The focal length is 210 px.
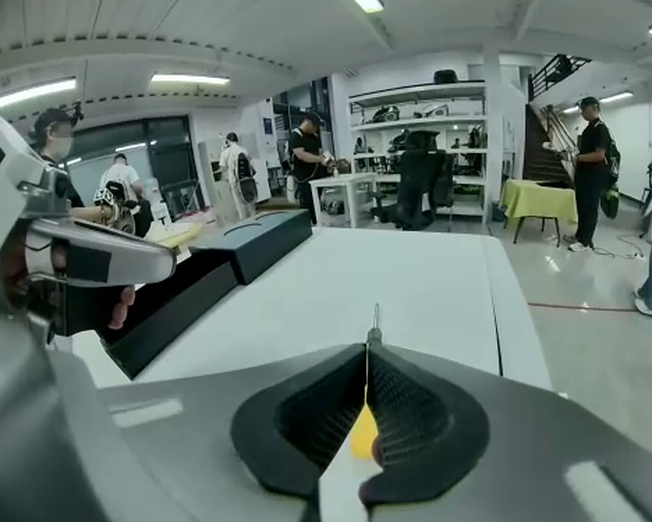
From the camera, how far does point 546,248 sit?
1485mm

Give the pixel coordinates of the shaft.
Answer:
(375,330)

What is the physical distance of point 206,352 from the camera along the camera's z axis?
246 mm

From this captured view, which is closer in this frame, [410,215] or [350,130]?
[410,215]

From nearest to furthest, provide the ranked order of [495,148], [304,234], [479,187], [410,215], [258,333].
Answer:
[258,333] → [304,234] → [410,215] → [495,148] → [479,187]

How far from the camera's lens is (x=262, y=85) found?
12.315ft

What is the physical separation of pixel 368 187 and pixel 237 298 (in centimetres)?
354.6

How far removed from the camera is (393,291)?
0.29 m

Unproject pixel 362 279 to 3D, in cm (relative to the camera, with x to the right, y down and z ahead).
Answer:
(5.8, 2.9, 33.0)

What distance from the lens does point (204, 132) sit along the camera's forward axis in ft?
13.30

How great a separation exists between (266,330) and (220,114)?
5.80 metres

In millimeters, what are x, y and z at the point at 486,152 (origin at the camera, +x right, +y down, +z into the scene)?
(2090, -1456, 2053)

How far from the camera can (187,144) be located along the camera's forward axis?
4089 millimetres

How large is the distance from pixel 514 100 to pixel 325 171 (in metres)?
4.38

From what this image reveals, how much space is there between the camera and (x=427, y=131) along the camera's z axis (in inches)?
51.17

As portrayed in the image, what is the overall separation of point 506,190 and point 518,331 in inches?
108.52

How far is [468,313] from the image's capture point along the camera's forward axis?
0.700 feet

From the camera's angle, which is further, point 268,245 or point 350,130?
point 350,130
